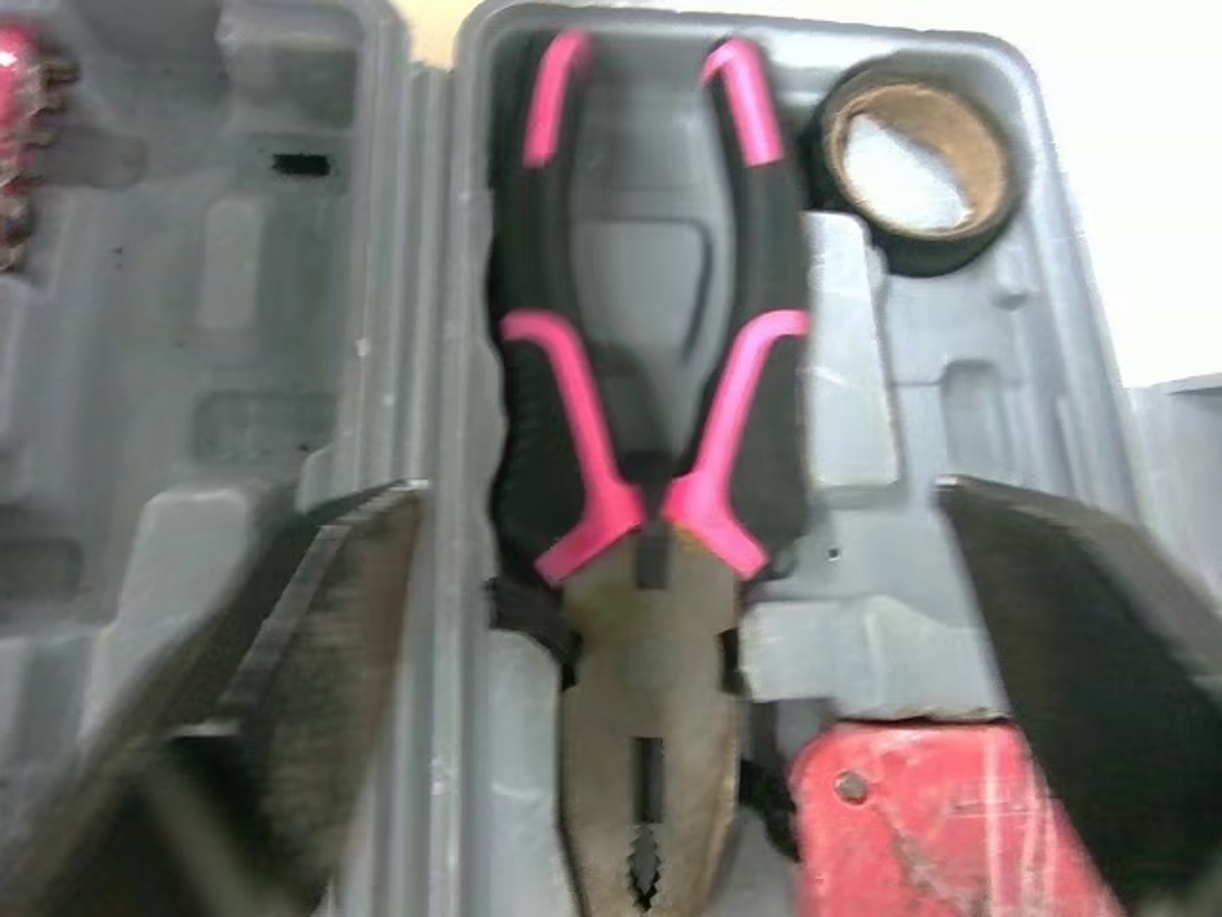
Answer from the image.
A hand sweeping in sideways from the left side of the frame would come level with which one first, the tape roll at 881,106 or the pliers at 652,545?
the pliers
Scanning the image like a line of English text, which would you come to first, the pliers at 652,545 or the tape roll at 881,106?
the pliers
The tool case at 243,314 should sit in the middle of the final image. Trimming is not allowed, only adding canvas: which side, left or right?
left
